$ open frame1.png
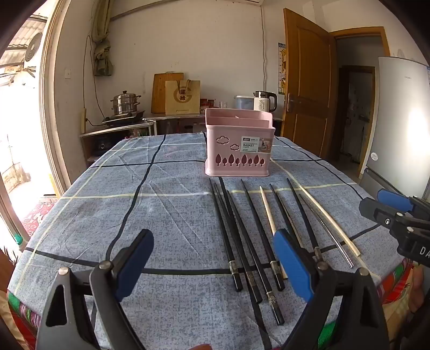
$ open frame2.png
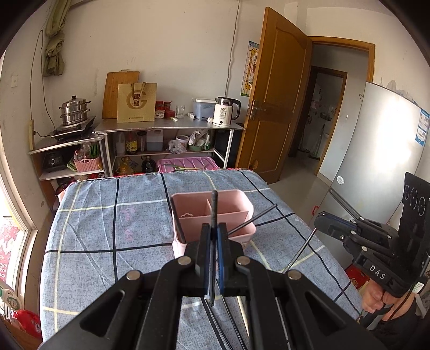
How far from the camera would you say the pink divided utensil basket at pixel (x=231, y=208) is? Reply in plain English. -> It's roughly 35.5 centimetres from the lens.
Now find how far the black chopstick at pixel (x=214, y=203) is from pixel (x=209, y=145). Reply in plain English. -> Roughly 158.3 centimetres.
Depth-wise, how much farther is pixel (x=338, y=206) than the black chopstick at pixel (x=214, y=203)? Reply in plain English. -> Pixel (x=338, y=206) is 70.8 centimetres farther back.
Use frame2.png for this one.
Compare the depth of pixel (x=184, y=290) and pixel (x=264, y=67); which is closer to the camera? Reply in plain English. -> Pixel (x=184, y=290) is closest.
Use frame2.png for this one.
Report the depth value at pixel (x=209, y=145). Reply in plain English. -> 166.5 centimetres, roughly.
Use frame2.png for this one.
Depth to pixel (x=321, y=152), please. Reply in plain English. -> I'd say 339.5 centimetres.
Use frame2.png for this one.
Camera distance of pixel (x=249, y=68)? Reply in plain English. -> Close to 147.3 centimetres.
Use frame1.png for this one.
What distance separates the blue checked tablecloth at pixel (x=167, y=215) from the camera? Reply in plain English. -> Somewhere near 24.2 centimetres.
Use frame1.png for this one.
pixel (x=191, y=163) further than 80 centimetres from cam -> No
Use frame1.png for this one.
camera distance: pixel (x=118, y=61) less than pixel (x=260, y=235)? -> No
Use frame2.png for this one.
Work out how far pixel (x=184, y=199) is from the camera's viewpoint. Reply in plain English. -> Estimated at 31.7 centimetres.
